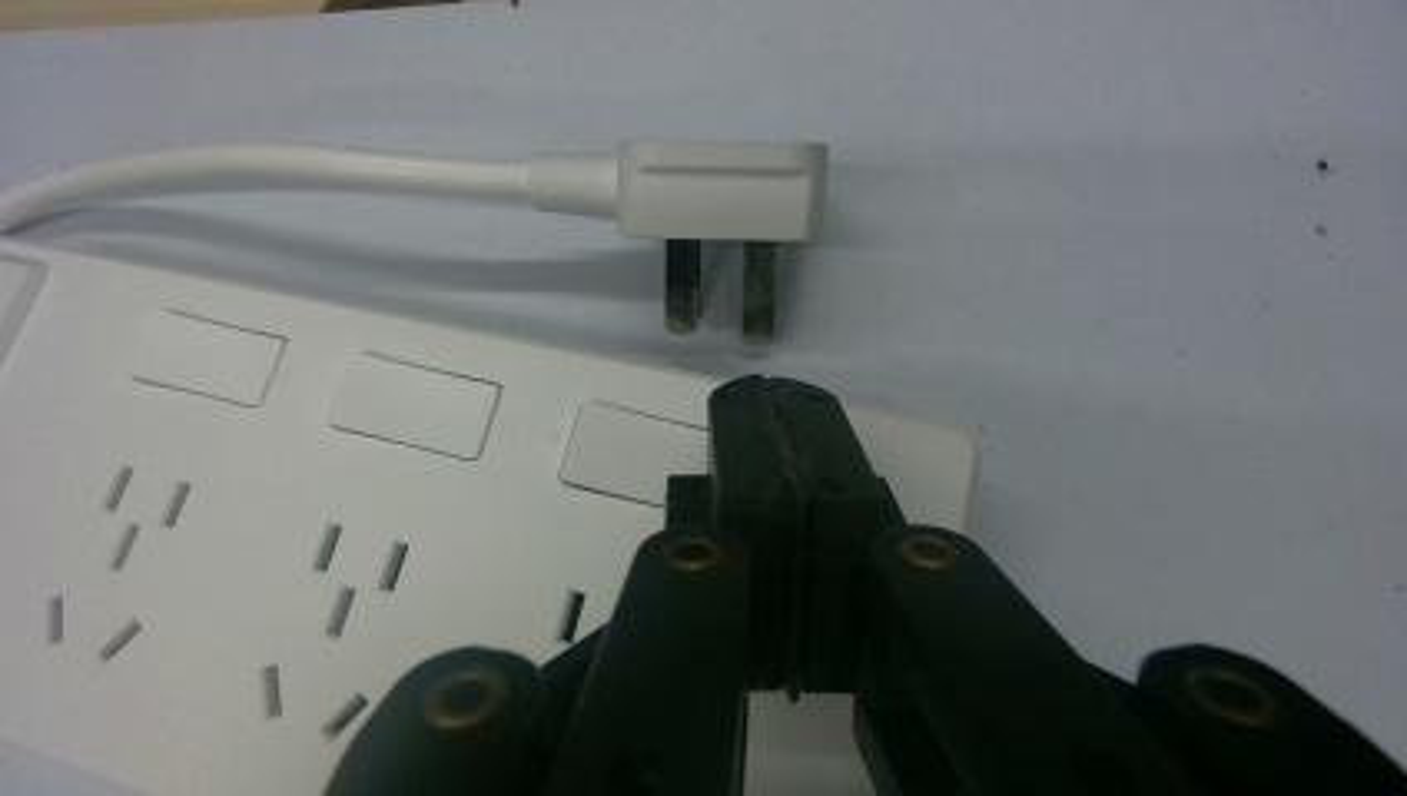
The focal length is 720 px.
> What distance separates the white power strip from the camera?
about 0.123 metres
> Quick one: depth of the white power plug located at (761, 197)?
about 0.115 metres
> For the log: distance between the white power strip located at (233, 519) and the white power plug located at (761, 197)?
about 0.104 metres
